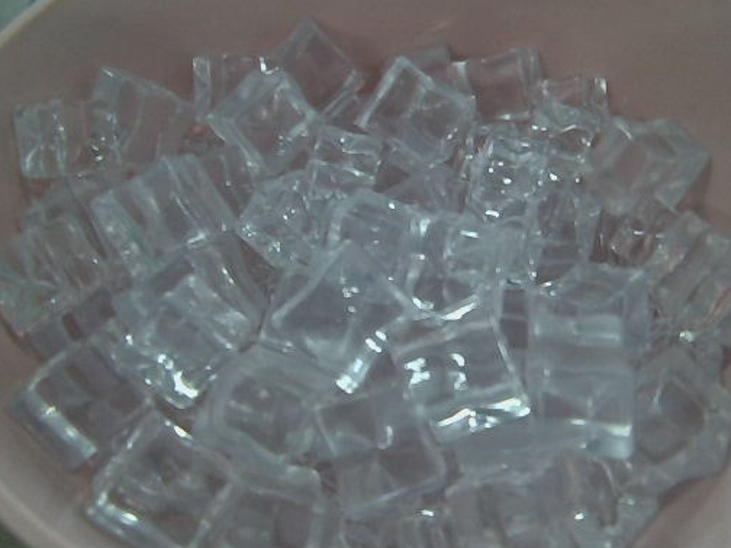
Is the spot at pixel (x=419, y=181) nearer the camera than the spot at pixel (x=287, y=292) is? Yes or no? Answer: no
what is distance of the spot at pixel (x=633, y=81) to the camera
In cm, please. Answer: The distance between the lens and the spot at pixel (x=633, y=81) is 20.3 cm.
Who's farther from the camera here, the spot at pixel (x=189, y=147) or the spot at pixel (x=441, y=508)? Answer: In this photo, of the spot at pixel (x=189, y=147) and the spot at pixel (x=441, y=508), the more distant one is the spot at pixel (x=189, y=147).
